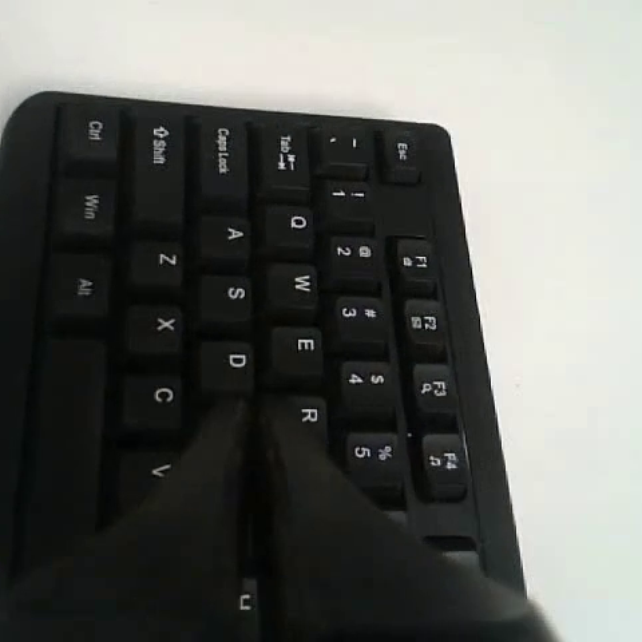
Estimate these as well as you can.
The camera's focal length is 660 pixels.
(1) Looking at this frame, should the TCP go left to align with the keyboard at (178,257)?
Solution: yes
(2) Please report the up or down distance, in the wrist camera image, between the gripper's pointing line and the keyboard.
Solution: up: 20 mm
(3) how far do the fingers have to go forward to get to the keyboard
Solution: approx. 72 mm
